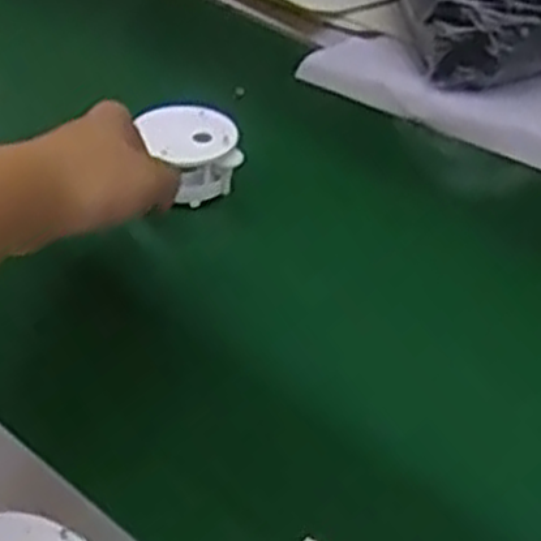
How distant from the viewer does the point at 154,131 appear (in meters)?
0.61

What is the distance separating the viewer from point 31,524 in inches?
14.71

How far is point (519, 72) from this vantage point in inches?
28.78

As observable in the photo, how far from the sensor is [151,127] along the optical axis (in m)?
0.62

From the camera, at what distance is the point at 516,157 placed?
67.5cm

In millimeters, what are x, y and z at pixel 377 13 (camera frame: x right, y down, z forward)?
(85, -203, 814)

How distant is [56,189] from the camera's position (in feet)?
1.39

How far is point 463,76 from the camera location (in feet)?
2.35

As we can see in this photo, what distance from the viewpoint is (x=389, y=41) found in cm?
78.5

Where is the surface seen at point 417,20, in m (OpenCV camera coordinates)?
(0.107, -0.181, 0.746)

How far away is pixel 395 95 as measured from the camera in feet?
2.32

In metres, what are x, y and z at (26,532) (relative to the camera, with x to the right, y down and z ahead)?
(-0.089, 0.096, 0.371)
